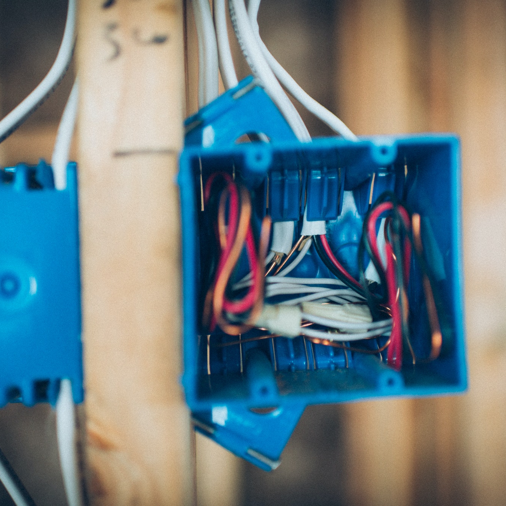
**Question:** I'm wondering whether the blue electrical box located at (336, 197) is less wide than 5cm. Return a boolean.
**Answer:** false

